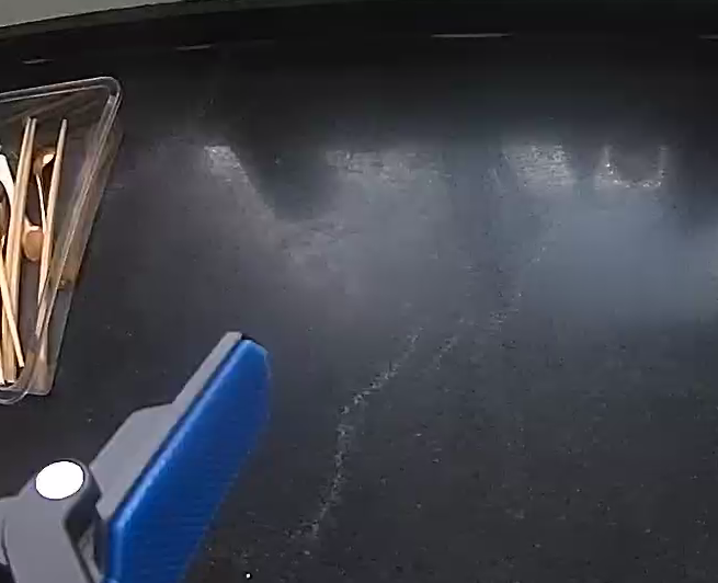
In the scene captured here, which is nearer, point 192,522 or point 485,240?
point 192,522

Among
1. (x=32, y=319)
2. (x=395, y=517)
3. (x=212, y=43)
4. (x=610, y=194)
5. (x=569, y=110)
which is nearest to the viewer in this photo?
(x=395, y=517)

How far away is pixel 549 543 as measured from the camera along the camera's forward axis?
32.8cm

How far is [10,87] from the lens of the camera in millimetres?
630

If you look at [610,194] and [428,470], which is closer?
[428,470]

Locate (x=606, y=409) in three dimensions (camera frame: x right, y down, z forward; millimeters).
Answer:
(131, 68, 347)

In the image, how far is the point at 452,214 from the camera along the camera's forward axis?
424mm

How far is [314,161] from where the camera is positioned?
0.473m

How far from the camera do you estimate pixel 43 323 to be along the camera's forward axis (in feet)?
1.544

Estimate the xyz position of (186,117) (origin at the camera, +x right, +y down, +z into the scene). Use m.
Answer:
(-0.146, -0.134, 0.530)

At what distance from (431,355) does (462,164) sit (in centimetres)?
13.3

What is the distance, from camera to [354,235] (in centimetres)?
43.8

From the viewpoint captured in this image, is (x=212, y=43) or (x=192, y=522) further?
(x=212, y=43)

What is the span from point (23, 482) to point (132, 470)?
41.9 centimetres

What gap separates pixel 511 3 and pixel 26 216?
435 millimetres

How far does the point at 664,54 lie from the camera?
0.429 meters

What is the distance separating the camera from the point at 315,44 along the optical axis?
525 mm

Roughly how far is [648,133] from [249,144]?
29.0 cm

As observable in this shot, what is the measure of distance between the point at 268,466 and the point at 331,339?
8.8cm

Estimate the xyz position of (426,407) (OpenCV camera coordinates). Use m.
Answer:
(0.036, 0.066, 0.378)

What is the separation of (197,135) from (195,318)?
0.157m

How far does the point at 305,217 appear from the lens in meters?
0.455

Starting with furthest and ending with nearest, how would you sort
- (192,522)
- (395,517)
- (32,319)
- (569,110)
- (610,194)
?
1. (32,319)
2. (569,110)
3. (610,194)
4. (395,517)
5. (192,522)
